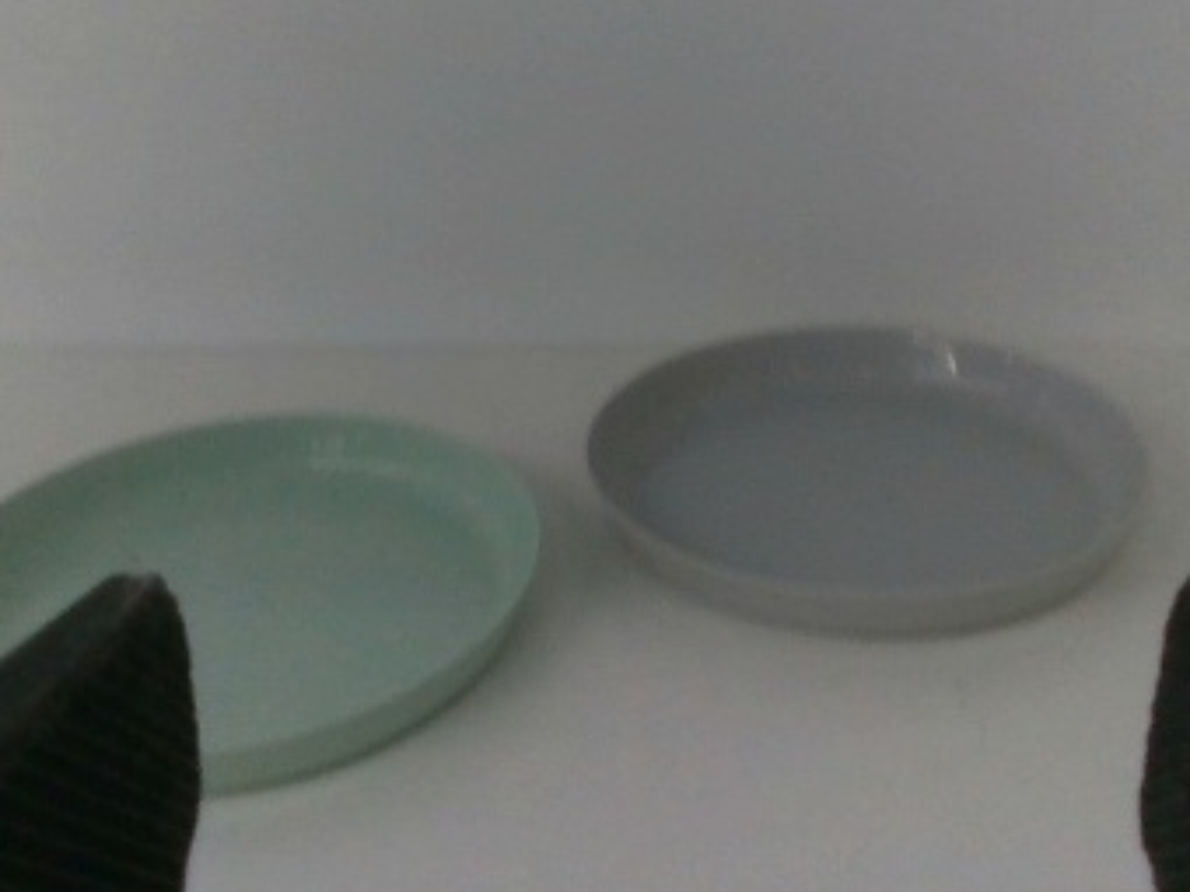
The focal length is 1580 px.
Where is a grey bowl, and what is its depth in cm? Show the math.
Pixel: (873, 480)
Edges: (596, 480), (1142, 480)
Apparent span = 1142 − 596 = 546 px
Real span ≈ 18.1 cm
Distance = focal length × real span ÷ apparent span = 1580 × 18.1 ÷ 546 = 52.4 cm
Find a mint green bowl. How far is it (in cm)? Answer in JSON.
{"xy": [334, 533], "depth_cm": 52.1}
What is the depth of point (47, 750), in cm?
9.1
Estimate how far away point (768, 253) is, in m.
0.64
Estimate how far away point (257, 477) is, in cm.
55.1
